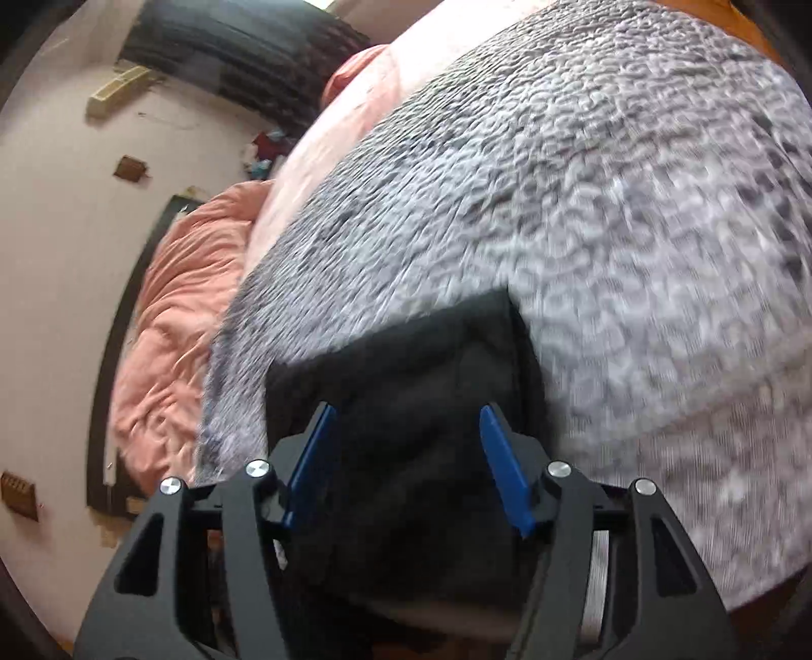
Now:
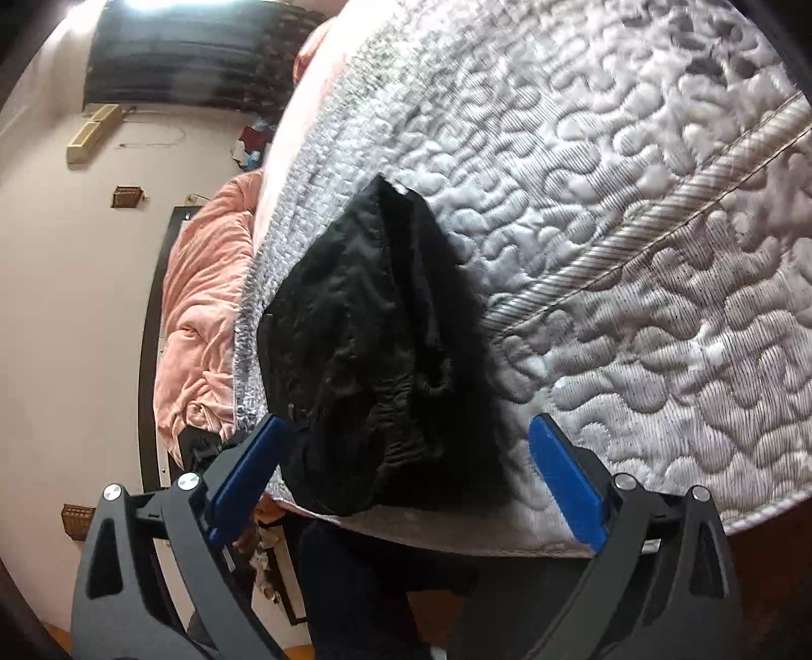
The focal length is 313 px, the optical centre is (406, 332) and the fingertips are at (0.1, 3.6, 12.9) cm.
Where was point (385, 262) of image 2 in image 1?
[514, 388]
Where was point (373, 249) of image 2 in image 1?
[501, 373]
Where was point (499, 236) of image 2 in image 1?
[593, 377]
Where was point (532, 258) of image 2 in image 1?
[621, 403]
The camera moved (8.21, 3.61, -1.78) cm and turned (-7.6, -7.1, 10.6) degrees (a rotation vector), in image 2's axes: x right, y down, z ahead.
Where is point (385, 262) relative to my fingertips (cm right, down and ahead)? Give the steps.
Same point in image 1: (514, 388)
Lens distortion: small
Corrected for the turn = (514, 388) rotated by (7.6, 7.1, -10.6) degrees = (563, 323)
Shift in x = 563 − 385 = 178 px
Pixels from centre = 563 − 406 = 157 px
Depth = (focal length × move right − pixels from centre × move ahead) / shift = (313 × 8.21 − 157 × (-1.78)) / 178 = (2569.73 − (-279.46)) / 178 = 2849.19 / 178 = 16.0 cm
Right of the camera = (x − centre x) × depth / focal length = (385 − 406) × 16.0 / 313 = -1.1 cm
Down from the camera = (y − centre y) × depth / focal length = (262 − 332) × 16.0 / 313 = -3.6 cm
From the fingertips = (right, down, depth) − fingertips = (-1.1, -3.6, 16.0) − (0.1, 3.6, 12.9) = (-1.2, -7.2, 3.1) cm
Between the fingers? no
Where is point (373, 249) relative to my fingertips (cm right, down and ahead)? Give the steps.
Same point in image 1: (501, 373)
Lens distortion: small
Corrected for the turn = (501, 373) rotated by (7.6, 7.1, -10.6) degrees = (547, 310)
Shift in x = 547 − 373 = 174 px
Pixels from centre = 547 − 406 = 141 px
Depth = (focal length × move right − pixels from centre × move ahead) / shift = (313 × 8.21 − 141 × (-1.78)) / 174 = (2569.73 − (-250.98)) / 174 = 2820.71 / 174 = 16.2 cm
Right of the camera = (x − centre x) × depth / focal length = (373 − 406) × 16.2 / 313 = -1.7 cm
Down from the camera = (y − centre y) × depth / focal length = (249 − 332) × 16.2 / 313 = -4.3 cm
From the fingertips = (right, down, depth) − fingertips = (-1.7, -4.3, 16.2) − (0.1, 3.6, 12.9) = (-1.8, -7.9, 3.3) cm
Between the fingers? no
